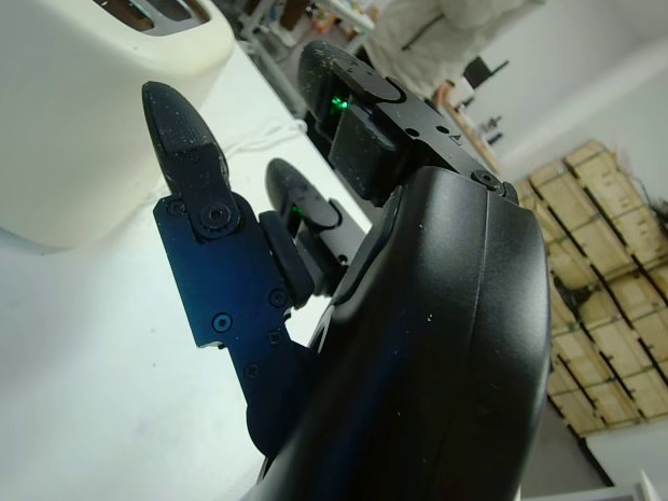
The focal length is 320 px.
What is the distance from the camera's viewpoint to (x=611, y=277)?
2491mm

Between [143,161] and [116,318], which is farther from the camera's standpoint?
[116,318]

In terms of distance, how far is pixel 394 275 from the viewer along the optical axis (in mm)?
61

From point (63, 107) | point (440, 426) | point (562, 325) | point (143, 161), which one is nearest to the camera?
point (440, 426)

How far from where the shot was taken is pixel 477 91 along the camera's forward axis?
10.060 ft

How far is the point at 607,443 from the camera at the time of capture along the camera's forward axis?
9.418ft

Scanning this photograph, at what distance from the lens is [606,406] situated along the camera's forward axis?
278.6cm

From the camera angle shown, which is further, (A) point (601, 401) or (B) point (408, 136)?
(A) point (601, 401)

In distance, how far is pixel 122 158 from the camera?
0.164 m

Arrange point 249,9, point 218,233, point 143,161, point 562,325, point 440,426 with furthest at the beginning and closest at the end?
point 562,325 → point 249,9 → point 143,161 → point 218,233 → point 440,426

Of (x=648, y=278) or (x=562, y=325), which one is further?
(x=562, y=325)

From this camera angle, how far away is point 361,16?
5.323 ft

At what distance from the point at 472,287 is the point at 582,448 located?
13.458 ft

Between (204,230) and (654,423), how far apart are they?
3921 millimetres

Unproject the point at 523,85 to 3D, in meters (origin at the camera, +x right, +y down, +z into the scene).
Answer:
(1.693, -1.478, 2.934)

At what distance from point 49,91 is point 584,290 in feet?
10.718

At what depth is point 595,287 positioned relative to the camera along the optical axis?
257.3cm

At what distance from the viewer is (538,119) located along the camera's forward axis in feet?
9.663

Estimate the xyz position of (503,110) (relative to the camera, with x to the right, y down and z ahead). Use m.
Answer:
(1.565, -1.295, 3.030)

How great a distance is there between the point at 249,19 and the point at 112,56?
271.8 centimetres

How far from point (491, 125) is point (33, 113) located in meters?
3.580

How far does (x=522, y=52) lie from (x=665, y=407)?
122.78 inches

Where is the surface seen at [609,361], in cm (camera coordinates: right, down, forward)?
(219.8, 88.6, 266.4)
